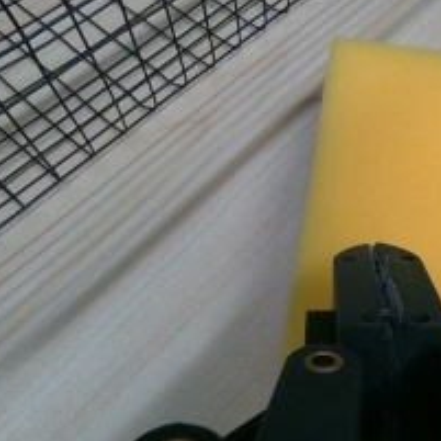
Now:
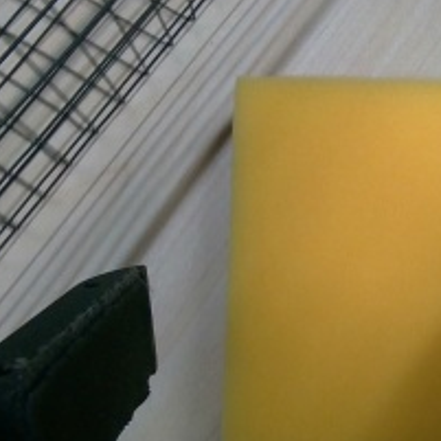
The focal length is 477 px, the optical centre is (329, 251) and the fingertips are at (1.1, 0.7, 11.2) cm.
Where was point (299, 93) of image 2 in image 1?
[389, 55]
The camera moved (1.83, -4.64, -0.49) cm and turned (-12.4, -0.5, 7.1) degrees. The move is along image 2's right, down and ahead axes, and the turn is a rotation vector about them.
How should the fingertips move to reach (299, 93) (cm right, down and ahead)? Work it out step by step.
In image 1: (389, 55)
Lens distortion: small
Without the rotation = (389, 55) rotated by (12.4, 0.5, -7.1) degrees = (366, -87)
Shift in y = -87 - 93 = -180 px
Pixels from centre = -87 - 251 = -338 px
Depth = (focal length * move down - pixels from centre * move ahead) / shift = (477 * (-4.64) - (-338) * (-0.49)) / (-180) = (-2213.28 - 165.62) / (-180) = -2378.9 / (-180) = 13.2 cm
Right of the camera = (x - centre x) * depth / focal length = (299 - 329) * 13.2 / 477 = -0.8 cm
Down from the camera = (y - centre y) * depth / focal length = (93 - 251) * 13.2 / 477 = -4.4 cm
Offset = (right, down, depth) - fingertips = (-0.8, -4.4, 13.2) - (1.1, 0.7, 11.2) = (-1.9, -5.1, 2.0) cm
Between the fingers? no
